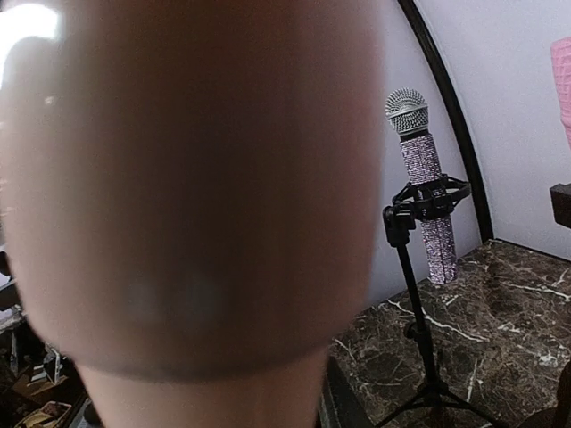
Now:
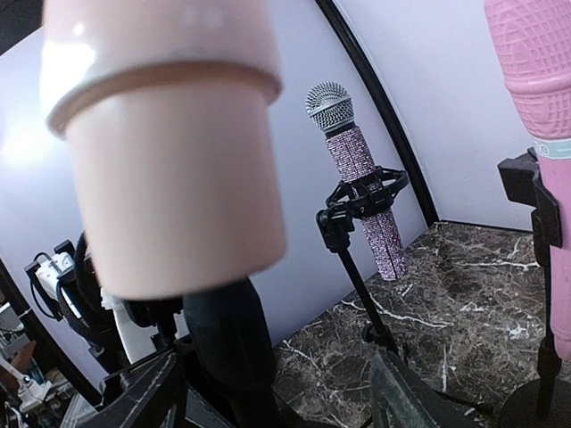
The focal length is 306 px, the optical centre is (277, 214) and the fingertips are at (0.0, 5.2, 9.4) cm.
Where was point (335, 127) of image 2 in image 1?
[409, 132]
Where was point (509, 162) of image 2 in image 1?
[561, 188]
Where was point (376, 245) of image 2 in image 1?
[431, 248]
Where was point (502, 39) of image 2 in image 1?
[561, 79]
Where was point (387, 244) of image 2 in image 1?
[442, 249]
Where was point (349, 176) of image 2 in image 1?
[417, 179]
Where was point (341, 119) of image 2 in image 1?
[416, 125]
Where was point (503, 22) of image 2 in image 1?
[563, 65]
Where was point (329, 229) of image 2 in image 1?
[393, 224]
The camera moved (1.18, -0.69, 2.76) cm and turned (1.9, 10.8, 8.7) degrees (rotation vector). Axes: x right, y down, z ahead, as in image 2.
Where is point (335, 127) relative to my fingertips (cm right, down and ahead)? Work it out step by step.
Same point in image 1: (409, 132)
Lens distortion: too large to triangulate
Estimated depth ≈ 30.5 cm
Right of the camera ≈ 6.0 cm
Down from the camera ≈ -9.0 cm
Offset = (right, down, depth) - fingertips = (6.0, -9.0, 30.5) - (0.0, 5.2, 9.4) = (6.0, -14.2, 21.1) cm
Between the fingers? no
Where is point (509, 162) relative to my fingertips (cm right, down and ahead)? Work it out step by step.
Same point in image 1: (561, 188)
Lens distortion: too large to triangulate
Estimated depth ≈ 15.4 cm
Right of the camera ≈ 14.8 cm
Down from the camera ≈ -3.3 cm
Offset = (right, down, depth) - fingertips = (14.8, -3.3, 15.4) - (0.0, 5.2, 9.4) = (14.8, -8.5, 6.0) cm
Between the fingers? no
